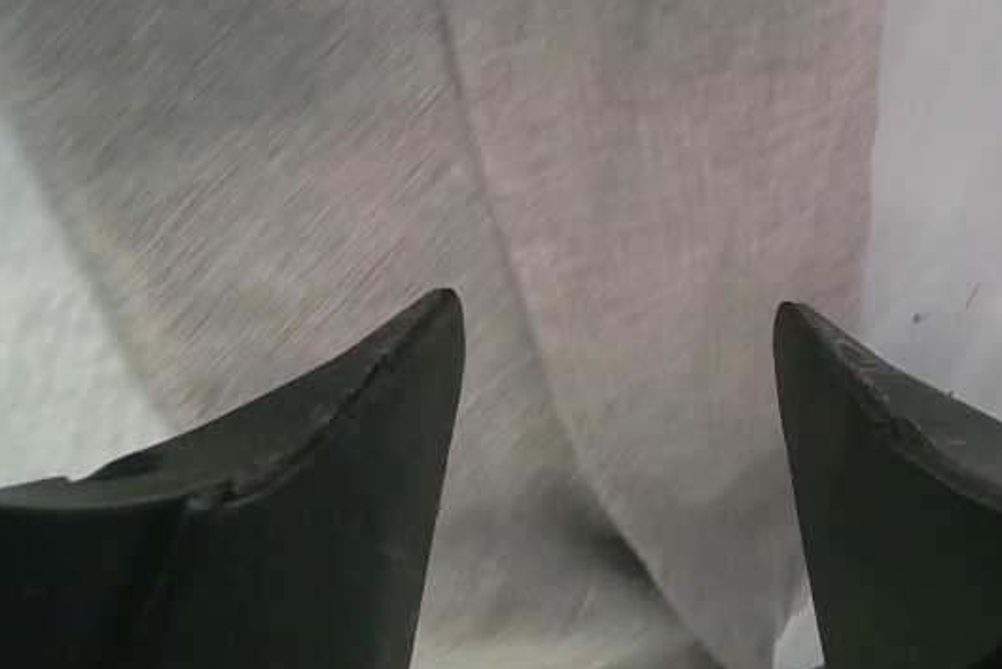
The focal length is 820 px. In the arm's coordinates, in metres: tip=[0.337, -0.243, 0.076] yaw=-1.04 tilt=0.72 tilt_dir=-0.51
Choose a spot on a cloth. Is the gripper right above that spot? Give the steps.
Cloth: pixel (430, 23)
Spot straight below the gripper: (447, 188)
Error right in the picture ≈ 0.000 m
Error up in the picture ≈ 0.040 m
Picture right, in the arm's axes = (cos(yaw), sin(yaw)) = (cos(-1.04), sin(-1.04)) = (0.506, -0.862)
Picture up, in the arm's axes = (-sin(yaw), cos(yaw)) = (0.862, 0.506)
Move = error right · picture right + error up · picture up = 0.000 · (0.506, -0.862) + 0.040 · (0.862, 0.506) = (0.034, 0.020) m
New position = tip + move = (0.337, -0.243) + (0.034, 0.020) = (0.371, -0.223) m
Length of the move = √(0.034² + 0.020²) = 0.039 m
Lined up (within 0.02 m)? 0.039 ≥ 0.02, so no
